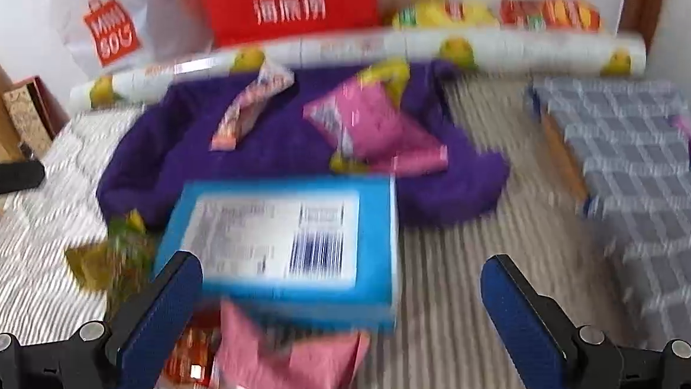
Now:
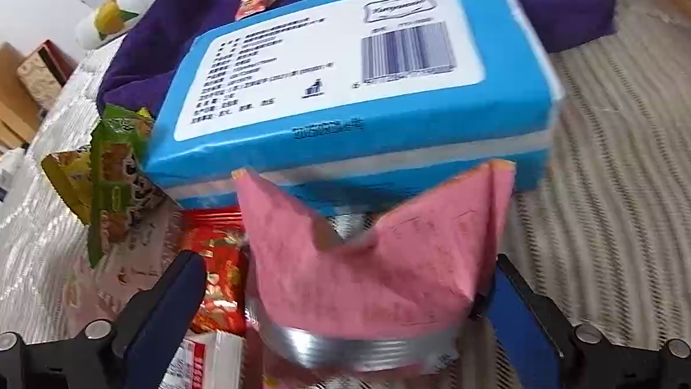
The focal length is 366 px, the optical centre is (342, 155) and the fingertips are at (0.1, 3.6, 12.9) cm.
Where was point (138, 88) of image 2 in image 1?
[132, 197]
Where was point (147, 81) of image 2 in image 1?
[139, 193]
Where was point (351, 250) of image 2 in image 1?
[272, 360]
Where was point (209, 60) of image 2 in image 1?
[197, 216]
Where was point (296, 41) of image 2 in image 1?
[254, 225]
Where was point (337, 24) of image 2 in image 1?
[281, 219]
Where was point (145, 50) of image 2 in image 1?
[137, 157]
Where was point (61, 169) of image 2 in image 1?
[78, 259]
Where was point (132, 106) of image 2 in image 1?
[128, 211]
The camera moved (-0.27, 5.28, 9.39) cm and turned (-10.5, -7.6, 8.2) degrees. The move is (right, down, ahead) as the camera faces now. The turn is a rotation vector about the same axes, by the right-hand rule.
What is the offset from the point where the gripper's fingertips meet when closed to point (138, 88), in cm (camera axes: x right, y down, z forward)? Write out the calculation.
In image 1: (132, 197)
Lens distortion: too large to triangulate
Depth by eye: about 21.8 cm
Right of the camera: about -13.9 cm
Down from the camera: about -4.6 cm
From the fingertips = (right, down, depth) - fingertips = (-13.9, -4.6, 21.8) - (0.1, 3.6, 12.9) = (-14.0, -8.2, 8.9) cm
If I closed now, would that point be between the fingertips? no
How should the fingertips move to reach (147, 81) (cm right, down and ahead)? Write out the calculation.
In image 1: (139, 193)
Lens distortion: too large to triangulate
Depth by eye: about 21.7 cm
Right of the camera: about -13.2 cm
Down from the camera: about -5.0 cm
From the fingertips = (right, down, depth) - fingertips = (-13.2, -5.0, 21.7) - (0.1, 3.6, 12.9) = (-13.3, -8.6, 8.8) cm
If I closed now, would that point be between the fingertips? no
